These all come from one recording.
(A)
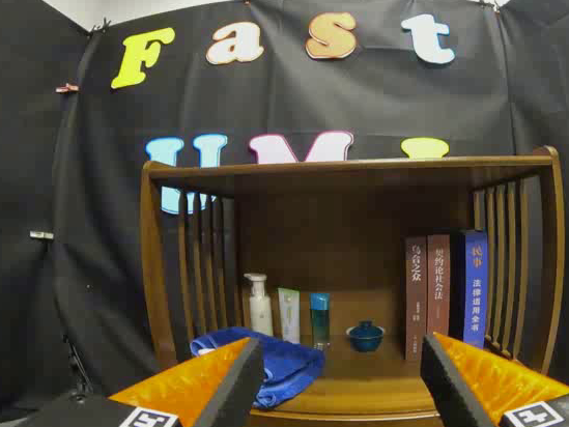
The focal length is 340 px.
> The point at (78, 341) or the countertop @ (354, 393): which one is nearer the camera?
the countertop @ (354, 393)
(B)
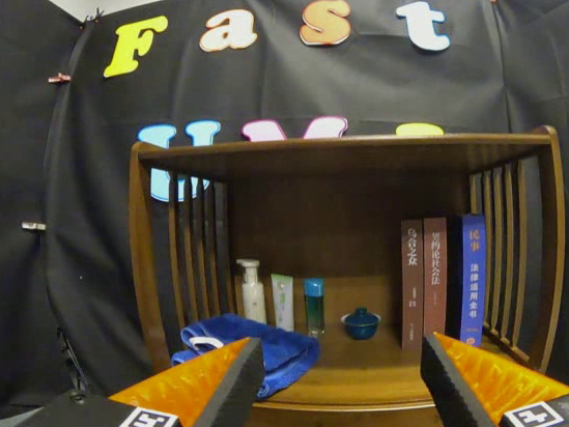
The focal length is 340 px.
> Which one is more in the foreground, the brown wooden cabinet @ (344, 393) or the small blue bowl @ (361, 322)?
the brown wooden cabinet
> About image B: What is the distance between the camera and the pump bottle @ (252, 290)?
654mm
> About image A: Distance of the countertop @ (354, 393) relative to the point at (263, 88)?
1191mm
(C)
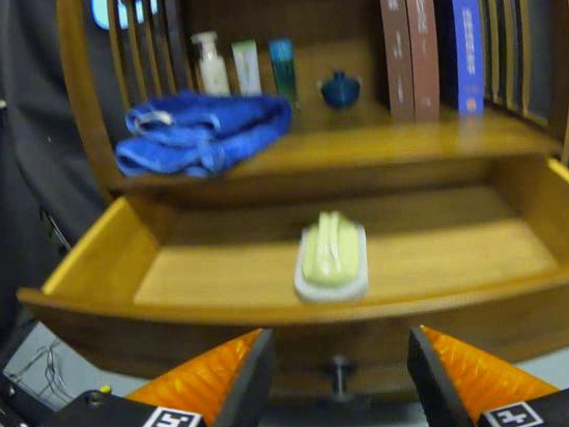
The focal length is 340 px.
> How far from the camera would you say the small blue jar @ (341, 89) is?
493mm
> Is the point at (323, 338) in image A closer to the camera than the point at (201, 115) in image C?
no
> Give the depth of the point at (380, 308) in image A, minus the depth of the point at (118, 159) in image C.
324mm
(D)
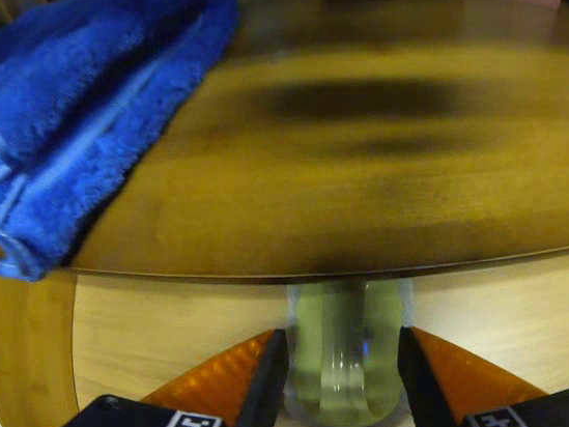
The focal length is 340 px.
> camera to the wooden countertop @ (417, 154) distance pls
107mm
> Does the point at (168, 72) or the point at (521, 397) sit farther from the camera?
the point at (168, 72)
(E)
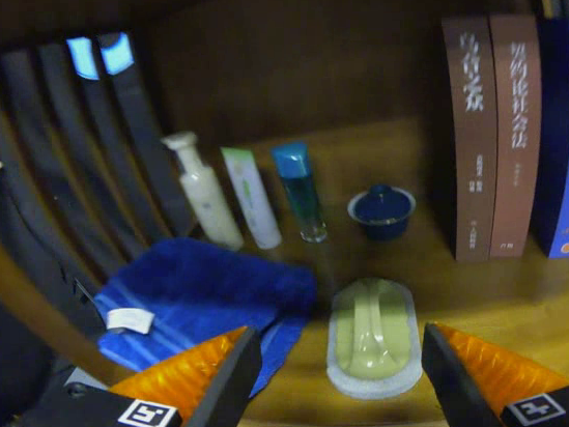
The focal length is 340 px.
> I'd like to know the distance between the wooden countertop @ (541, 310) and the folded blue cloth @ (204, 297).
300mm
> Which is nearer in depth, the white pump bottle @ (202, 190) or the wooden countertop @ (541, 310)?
the wooden countertop
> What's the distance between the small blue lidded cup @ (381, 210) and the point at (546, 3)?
370mm
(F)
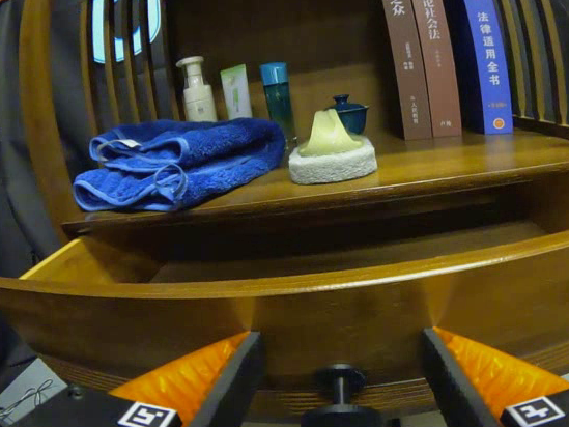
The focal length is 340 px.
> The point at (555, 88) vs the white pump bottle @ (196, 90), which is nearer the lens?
the point at (555, 88)
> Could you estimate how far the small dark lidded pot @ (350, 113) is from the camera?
426mm
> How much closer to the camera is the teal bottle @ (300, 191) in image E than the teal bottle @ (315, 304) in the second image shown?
257mm
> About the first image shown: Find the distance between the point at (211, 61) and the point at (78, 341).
1475mm
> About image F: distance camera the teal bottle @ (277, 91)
460mm
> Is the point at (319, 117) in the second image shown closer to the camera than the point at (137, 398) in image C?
no
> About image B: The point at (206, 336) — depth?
495mm
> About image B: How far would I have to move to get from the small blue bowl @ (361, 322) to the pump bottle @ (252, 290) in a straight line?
221mm
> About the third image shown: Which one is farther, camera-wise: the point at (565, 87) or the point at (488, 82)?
the point at (488, 82)
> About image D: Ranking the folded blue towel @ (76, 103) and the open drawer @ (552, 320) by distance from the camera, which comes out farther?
the open drawer
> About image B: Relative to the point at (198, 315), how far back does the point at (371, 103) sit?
562mm
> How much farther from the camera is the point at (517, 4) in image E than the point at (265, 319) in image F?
125mm
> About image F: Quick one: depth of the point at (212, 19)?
510mm
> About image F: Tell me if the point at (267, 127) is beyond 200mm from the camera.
yes
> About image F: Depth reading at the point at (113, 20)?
352mm
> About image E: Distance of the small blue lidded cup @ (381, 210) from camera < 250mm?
no
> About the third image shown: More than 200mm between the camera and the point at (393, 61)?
yes
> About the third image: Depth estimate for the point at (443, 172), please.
435mm
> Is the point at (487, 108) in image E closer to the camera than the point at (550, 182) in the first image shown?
yes
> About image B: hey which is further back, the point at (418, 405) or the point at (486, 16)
the point at (486, 16)
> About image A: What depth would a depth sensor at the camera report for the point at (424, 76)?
1160mm
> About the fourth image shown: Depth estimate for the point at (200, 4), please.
141mm
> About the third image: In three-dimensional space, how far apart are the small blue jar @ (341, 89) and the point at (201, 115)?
240mm
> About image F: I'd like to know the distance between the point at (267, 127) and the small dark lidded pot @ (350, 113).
132mm
